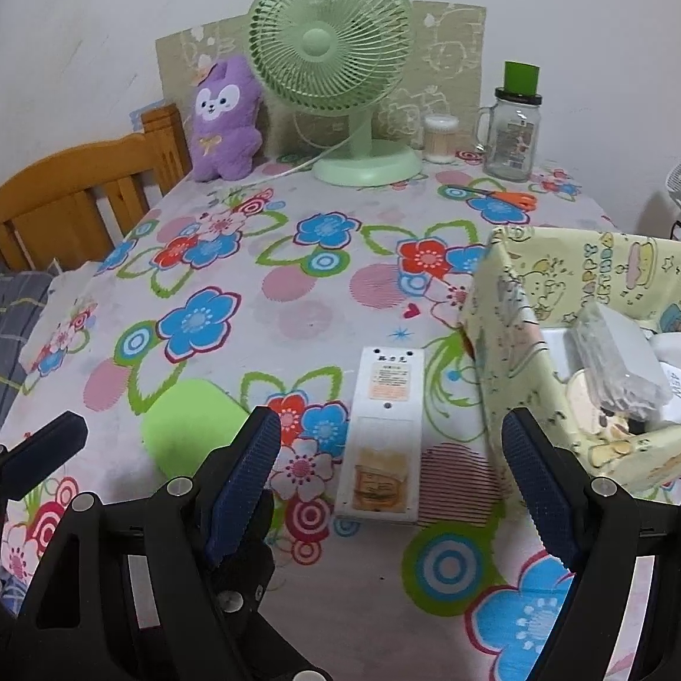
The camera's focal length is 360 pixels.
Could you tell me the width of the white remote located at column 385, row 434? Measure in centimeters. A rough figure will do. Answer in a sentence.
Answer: Side to side, the width of the white remote located at column 385, row 434 is about 4 centimeters.
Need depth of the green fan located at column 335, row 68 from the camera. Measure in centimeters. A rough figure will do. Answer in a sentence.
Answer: The range from the camera to the green fan located at column 335, row 68 is 34 centimeters.
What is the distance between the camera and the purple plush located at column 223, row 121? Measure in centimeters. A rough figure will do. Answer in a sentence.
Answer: From where the picture was taken, the purple plush located at column 223, row 121 is about 47 centimeters away.
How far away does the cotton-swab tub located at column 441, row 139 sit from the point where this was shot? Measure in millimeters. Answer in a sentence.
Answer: From the viewpoint of this photo, the cotton-swab tub located at column 441, row 139 is 533 millimeters away.
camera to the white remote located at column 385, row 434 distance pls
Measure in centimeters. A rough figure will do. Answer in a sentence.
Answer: Seen from the camera, the white remote located at column 385, row 434 lies at a depth of 20 centimeters.
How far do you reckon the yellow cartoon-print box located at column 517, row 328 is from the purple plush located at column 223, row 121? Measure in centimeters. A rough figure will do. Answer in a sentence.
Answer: The segment joining the yellow cartoon-print box located at column 517, row 328 and the purple plush located at column 223, row 121 has a length of 55 centimeters.
